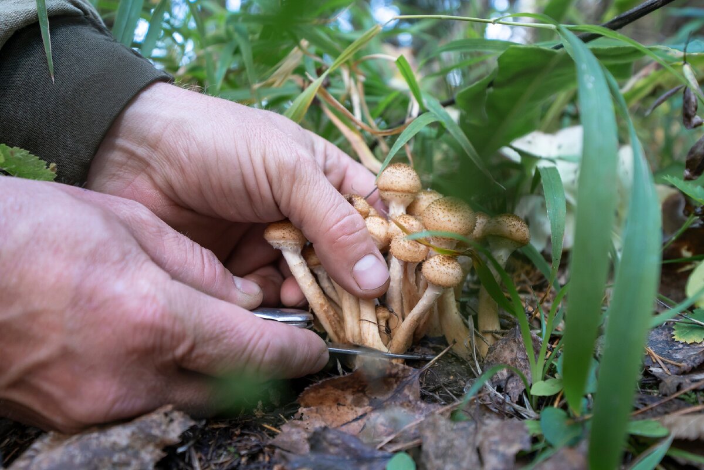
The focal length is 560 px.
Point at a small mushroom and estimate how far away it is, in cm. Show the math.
Pixel: (500, 248)
Edges: (481, 356), (508, 214)
Apparent span = sqrt((508 - 481)^2 + (356 - 214)^2) = 145 px
Physical span: about 6.4 cm
Distance = focal length * physical span / apparent span = 560 * 6.4 / 145 = 24.7 cm
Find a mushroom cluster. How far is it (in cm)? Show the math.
Pixel: (408, 269)
Edges: (302, 286), (525, 241)
Apparent span = sqrt((525 - 302)^2 + (286 - 241)^2) = 227 px
Physical span: about 10.4 cm
Distance = focal length * physical span / apparent span = 560 * 10.4 / 227 = 25.7 cm
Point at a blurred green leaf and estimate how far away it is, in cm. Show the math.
Pixel: (588, 216)
Edges: (580, 410), (588, 50)
Apparent span = sqrt((588 - 580)^2 + (410 - 50)^2) = 360 px
Physical span: about 10.0 cm
Distance = focal length * physical span / apparent span = 560 * 10.0 / 360 = 15.6 cm
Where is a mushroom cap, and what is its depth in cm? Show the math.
Pixel: (449, 216)
Edges: (423, 212), (475, 220)
Apparent span = sqrt((475 - 423)^2 + (220 - 212)^2) = 53 px
Physical span: about 2.2 cm
Distance = focal length * physical span / apparent span = 560 * 2.2 / 53 = 23.2 cm
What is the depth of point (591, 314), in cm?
15.6
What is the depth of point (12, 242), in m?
0.180
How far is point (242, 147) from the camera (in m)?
0.245
